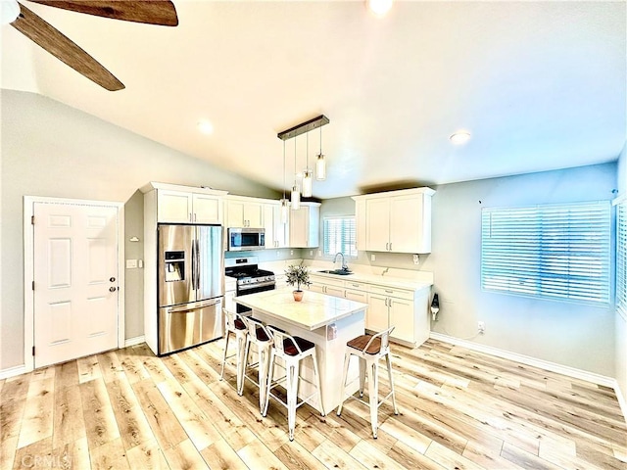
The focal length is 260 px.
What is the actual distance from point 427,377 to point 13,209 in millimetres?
5329

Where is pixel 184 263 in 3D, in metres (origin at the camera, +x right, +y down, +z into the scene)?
(-1.86, 0.42, 3.71)

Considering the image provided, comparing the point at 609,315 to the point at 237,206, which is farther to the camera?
the point at 237,206

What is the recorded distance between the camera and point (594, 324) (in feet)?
9.61

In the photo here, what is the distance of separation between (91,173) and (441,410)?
5.12 m

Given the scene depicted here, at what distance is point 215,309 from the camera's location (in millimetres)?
4059

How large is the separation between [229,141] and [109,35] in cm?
161

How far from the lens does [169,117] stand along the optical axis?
315 centimetres

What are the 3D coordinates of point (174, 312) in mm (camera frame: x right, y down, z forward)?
(-1968, 1106, 3656)

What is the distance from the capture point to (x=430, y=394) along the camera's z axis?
107 inches

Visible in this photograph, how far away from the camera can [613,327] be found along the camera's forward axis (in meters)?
2.84

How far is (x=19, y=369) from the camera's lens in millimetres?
3123

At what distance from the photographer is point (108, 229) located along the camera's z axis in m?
3.71

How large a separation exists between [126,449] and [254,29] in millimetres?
3269

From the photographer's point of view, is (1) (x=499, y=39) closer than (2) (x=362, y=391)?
Yes

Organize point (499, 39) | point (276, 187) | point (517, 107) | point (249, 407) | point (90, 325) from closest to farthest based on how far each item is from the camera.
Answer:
point (499, 39) → point (517, 107) → point (249, 407) → point (90, 325) → point (276, 187)

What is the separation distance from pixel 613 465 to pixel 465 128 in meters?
2.88

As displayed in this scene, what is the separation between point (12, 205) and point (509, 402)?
596 cm

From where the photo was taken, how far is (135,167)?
12.8ft

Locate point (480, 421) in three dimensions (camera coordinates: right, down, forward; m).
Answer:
(1.51, 1.68, 2.32)

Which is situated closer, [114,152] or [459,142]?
[459,142]

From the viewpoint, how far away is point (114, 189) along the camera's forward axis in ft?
12.3

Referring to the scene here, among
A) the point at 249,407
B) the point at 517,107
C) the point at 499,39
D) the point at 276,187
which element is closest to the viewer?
the point at 499,39
